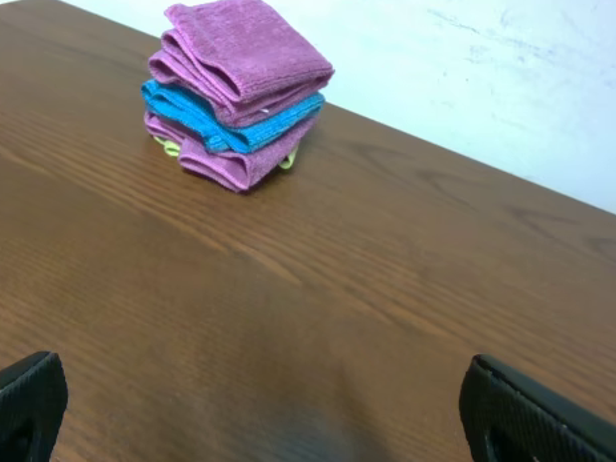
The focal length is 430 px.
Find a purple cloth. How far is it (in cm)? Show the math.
Position in the image: (234, 55)
Opposite edges: (166, 12), (300, 100)
Size in pixels = √((300 - 166)² + (100 - 12)²) = 160 px
Actual size ≈ 13.5 cm
Distance = focal length · actual size / size in pixels = 430 · 13.5 / 160 = 36.3 cm
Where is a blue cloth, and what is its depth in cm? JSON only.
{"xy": [172, 101], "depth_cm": 36.4}
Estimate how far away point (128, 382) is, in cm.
24.2
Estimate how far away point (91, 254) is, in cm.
30.4
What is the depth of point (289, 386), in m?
0.265
